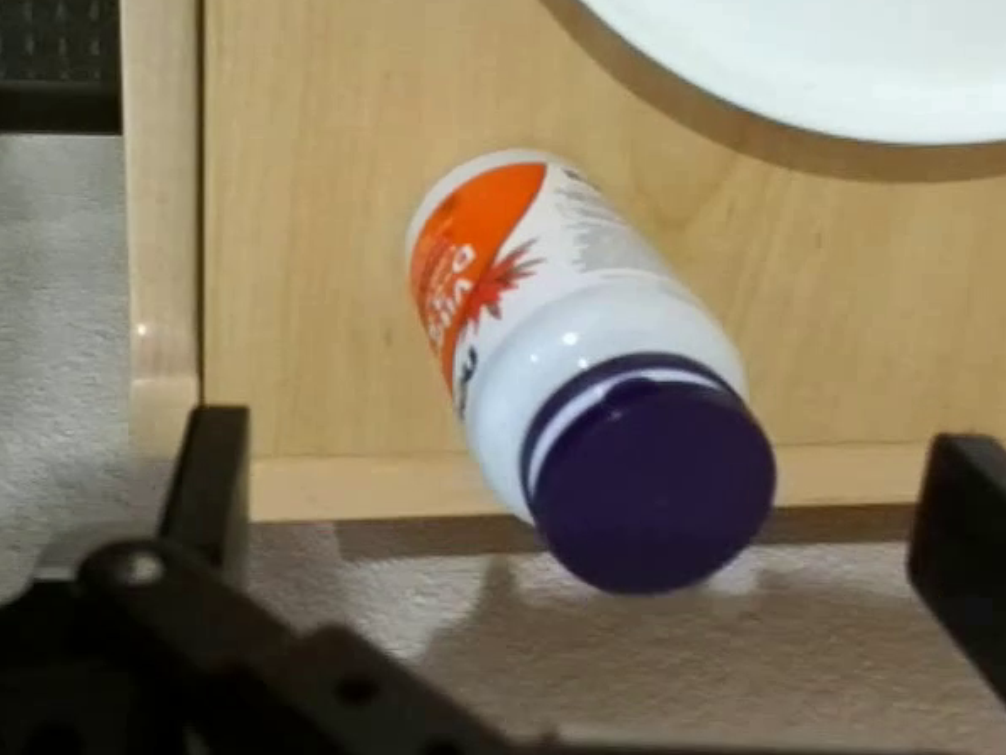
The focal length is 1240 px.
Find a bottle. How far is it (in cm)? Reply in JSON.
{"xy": [584, 353], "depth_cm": 21.1}
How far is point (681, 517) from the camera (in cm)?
20.7
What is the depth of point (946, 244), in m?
0.308
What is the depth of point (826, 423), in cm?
33.1
